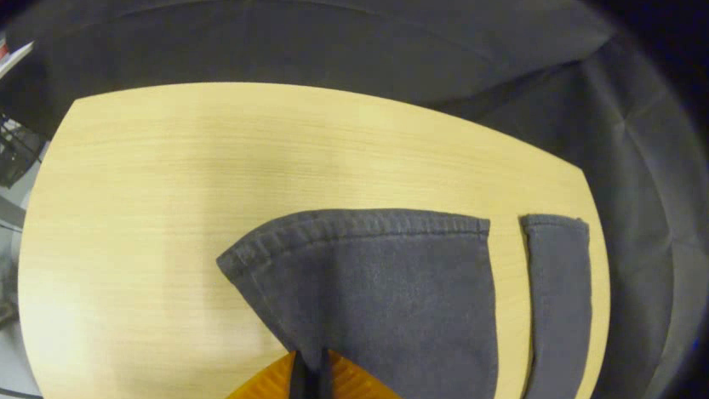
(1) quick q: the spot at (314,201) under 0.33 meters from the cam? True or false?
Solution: true
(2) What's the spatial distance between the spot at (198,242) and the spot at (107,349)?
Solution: 0.107 meters
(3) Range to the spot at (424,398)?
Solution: 0.142 meters
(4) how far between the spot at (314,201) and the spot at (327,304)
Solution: 0.080 meters
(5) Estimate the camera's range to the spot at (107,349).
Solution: 0.090 meters
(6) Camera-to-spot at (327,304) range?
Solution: 0.155 meters
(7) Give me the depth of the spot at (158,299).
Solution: 0.122 meters
